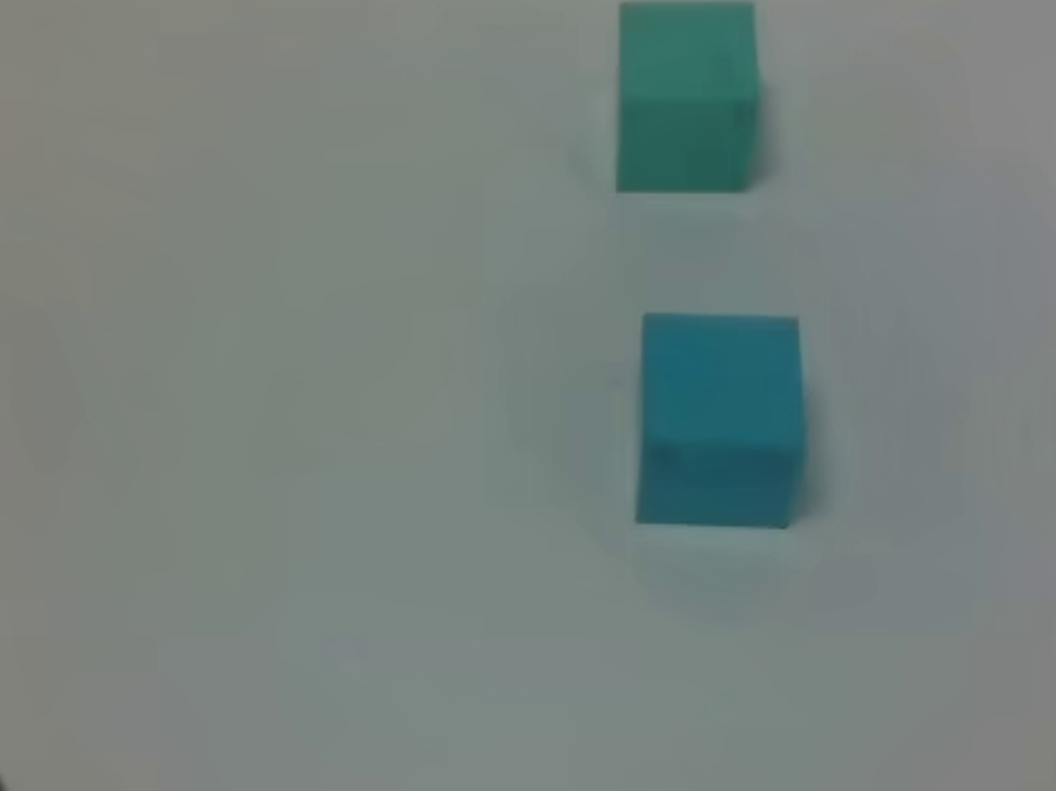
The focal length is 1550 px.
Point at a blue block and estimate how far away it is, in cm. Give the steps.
Location: (723, 395)
Opposite edges: (719, 526), (726, 317)
Apparent size = sqrt((726 - 719)^2 + (526 - 317)^2) = 209 px
Actual size ≈ 5.4 cm
Depth = focal length * actual size / apparent size = 1550 * 5.4 / 209 = 40.0 cm
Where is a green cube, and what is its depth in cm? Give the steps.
Location: (690, 69)
Opposite edges: (689, 3), (689, 189)
Apparent size = 189 - 3 = 186 px
Actual size ≈ 5.5 cm
Depth = focal length * actual size / apparent size = 1550 * 5.5 / 186 = 45.8 cm
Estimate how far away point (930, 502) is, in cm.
40.6
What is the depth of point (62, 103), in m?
0.503
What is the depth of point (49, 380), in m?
0.436
